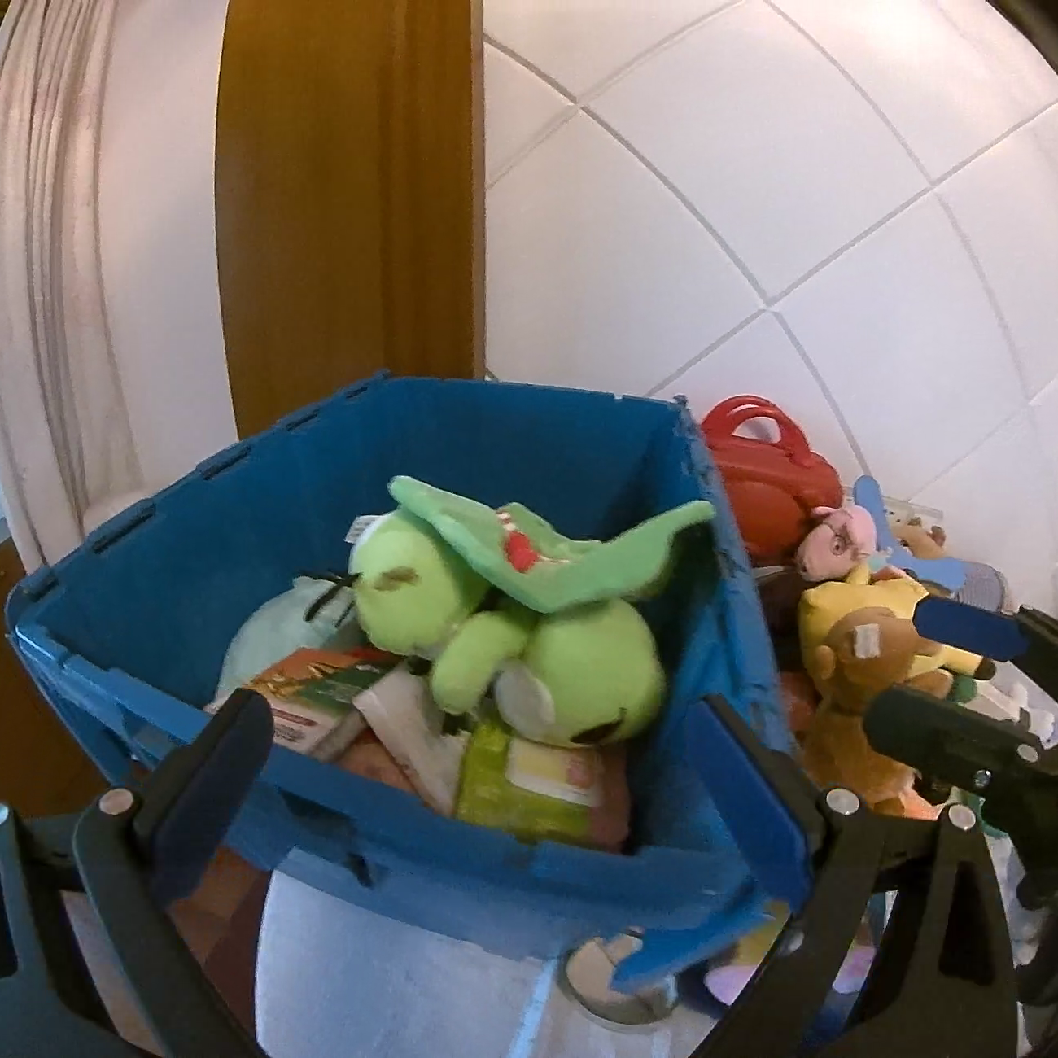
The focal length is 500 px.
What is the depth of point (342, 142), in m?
0.50
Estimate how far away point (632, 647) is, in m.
0.26
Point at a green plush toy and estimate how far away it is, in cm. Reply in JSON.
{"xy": [568, 655], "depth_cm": 25.6}
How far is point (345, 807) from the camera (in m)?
0.14
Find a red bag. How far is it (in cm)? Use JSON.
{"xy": [781, 479], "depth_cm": 58.0}
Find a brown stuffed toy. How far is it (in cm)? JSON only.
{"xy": [872, 648], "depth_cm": 28.2}
